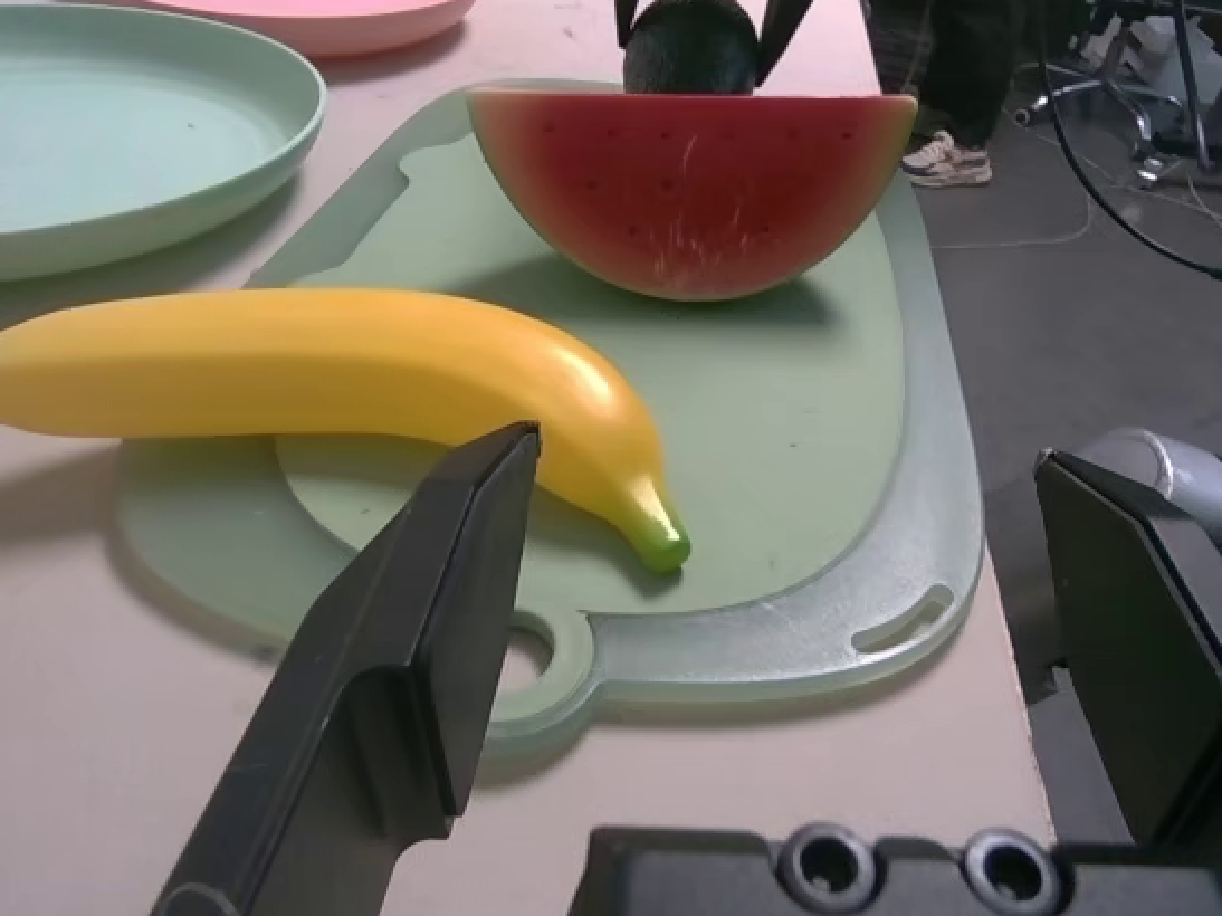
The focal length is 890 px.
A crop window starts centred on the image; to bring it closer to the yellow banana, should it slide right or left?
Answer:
Left
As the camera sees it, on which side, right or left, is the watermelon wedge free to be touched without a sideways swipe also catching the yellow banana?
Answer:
Right
